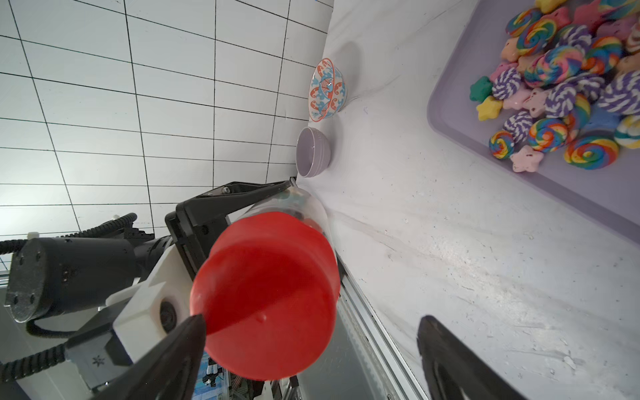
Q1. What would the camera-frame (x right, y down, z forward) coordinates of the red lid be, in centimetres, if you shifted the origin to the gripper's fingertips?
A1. (-1.9, -1.7, -0.6)

